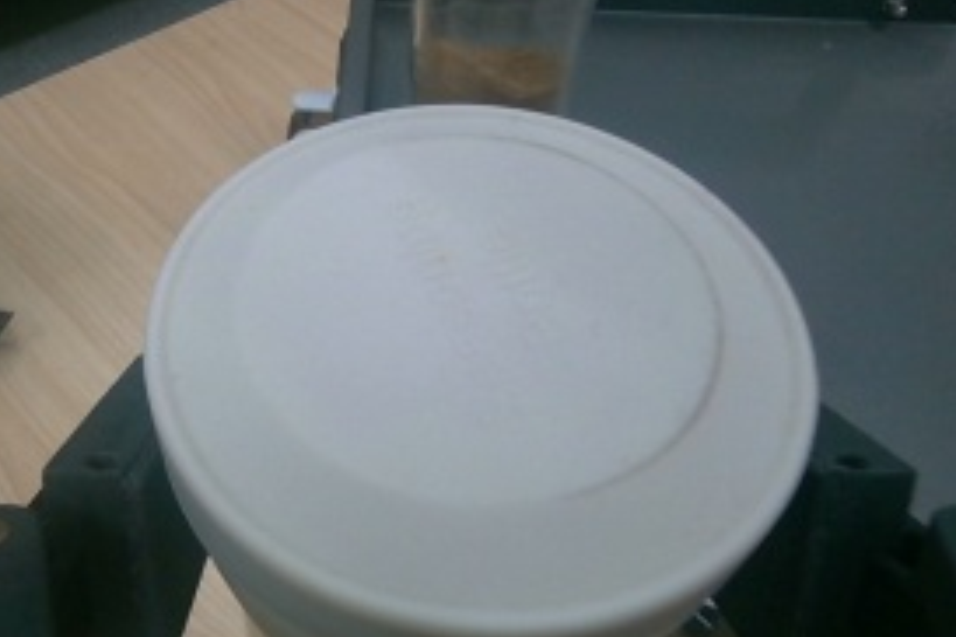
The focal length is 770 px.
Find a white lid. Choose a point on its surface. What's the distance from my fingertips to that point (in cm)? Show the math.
Where the fingertips would meet: at (433, 377), depth ≈ 11.2 cm
White lid: at (485, 386), depth ≈ 6.5 cm
Ahead = object depth - fingertip depth = 6.5 - 11.2 = -4.7 cm
Right of the fingertips ≈ 0.1 cm
Down from the fingertips ≈ -0.2 cm
Total distance = √(ahead² + right² + down²) = √((-4.7)² + 0.1² + (-0.2)²) = 4.7 cm
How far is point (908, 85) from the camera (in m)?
0.283
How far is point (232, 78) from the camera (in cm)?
47.7
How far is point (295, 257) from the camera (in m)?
0.074
